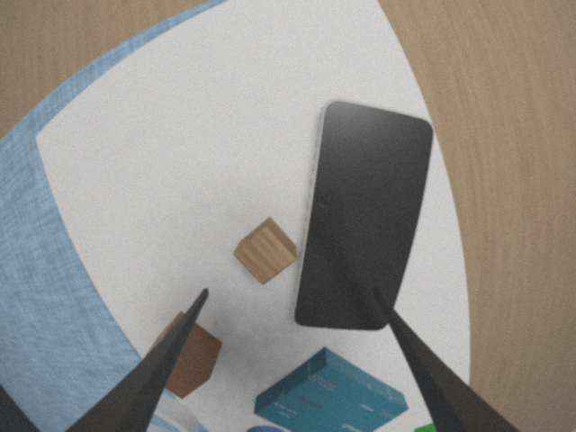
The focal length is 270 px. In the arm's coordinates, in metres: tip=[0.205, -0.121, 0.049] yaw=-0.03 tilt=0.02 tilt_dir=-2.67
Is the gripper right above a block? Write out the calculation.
Block: at (266, 251)
Going straight down, the gripper lands at: (291, 256)
Gap right in the picture ≈ -0.013 m
Gap up in the picture ≈ 0.014 m
Picture right, in the arm's axes = (cos(yaw), sin(yaw)) = (cos(-0.03), sin(-0.03)) = (1.000, -0.030)
Picture up, in the arm's axes = (-sin(yaw), cos(yaw)) = (0.030, 1.000)
Move = gap right × picture right + gap up × picture up = -0.013 × (1.000, -0.030) + 0.014 × (0.030, 1.000) = (-0.013, 0.014) m
Goal = tip + move = (0.205, -0.121) + (-0.013, 0.014) = (0.192, -0.107) m
Distance to move = √((-0.013)² + 0.014²) = 0.019 m
Lined up (within 0.02 m)? 0.019 < 0.02, so yes
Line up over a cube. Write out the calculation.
Cube: at (192, 359)
Going straight down, the gripper lands at: (291, 256)
Gap right in the picture ≈ -0.066 m
Gap up in the picture ≈ -0.063 m
Picture right, in the arm's axes = (cos(yaw), sin(yaw)) = (cos(-0.03), sin(-0.03)) = (1.000, -0.030)
Picture up, in the arm's axes = (-sin(yaw), cos(yaw)) = (0.030, 1.000)
Move = gap right × picture right + gap up × picture up = -0.066 × (1.000, -0.030) + (-0.063) × (0.030, 1.000) = (-0.068, -0.061) m
Goal = tip + move = (0.205, -0.121) + (-0.068, -0.061) = (0.137, -0.182) m
Distance to move = √((-0.068)² + (-0.061)²) = 0.091 m
Lined up already (within 0.02 m)? 0.091 ≥ 0.02, so no
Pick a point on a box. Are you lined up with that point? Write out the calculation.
Box: at (329, 398)
Going straight down, the gripper lands at: (291, 256)
Gap right in the picture ≈ 0.029 m
Gap up in the picture ≈ -0.115 m
Picture right, in the arm's axes = (cos(yaw), sin(yaw)) = (cos(-0.03), sin(-0.03)) = (1.000, -0.030)
Picture up, in the arm's axes = (-sin(yaw), cos(yaw)) = (0.030, 1.000)
Move = gap right × picture right + gap up × picture up = 0.029 × (1.000, -0.030) + (-0.115) × (0.030, 1.000) = (0.026, -0.116) m
Goal = tip + move = (0.205, -0.121) + (0.026, -0.116) = (0.231, -0.237) m
Distance to move = √(0.026² + (-0.116)²) = 0.119 m
Lined up (within 0.02 m)? 0.119 ≥ 0.02, so no
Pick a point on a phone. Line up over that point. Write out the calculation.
Phone: at (361, 213)
Going straight down, the gripper lands at: (291, 256)
Gap right in the picture ≈ 0.042 m
Gap up in the picture ≈ 0.030 m
Picture right, in the arm's axes = (cos(yaw), sin(yaw)) = (cos(-0.03), sin(-0.03)) = (1.000, -0.030)
Picture up, in the arm's axes = (-sin(yaw), cos(yaw)) = (0.030, 1.000)
Move = gap right × picture right + gap up × picture up = 0.042 × (1.000, -0.030) + 0.030 × (0.030, 1.000) = (0.043, 0.029) m
Goal = tip + move = (0.205, -0.121) + (0.043, 0.029) = (0.248, -0.092) m
Distance to move = √(0.043² + 0.029²) = 0.052 m
Lined up already (within 0.02 m)? 0.052 ≥ 0.02, so no
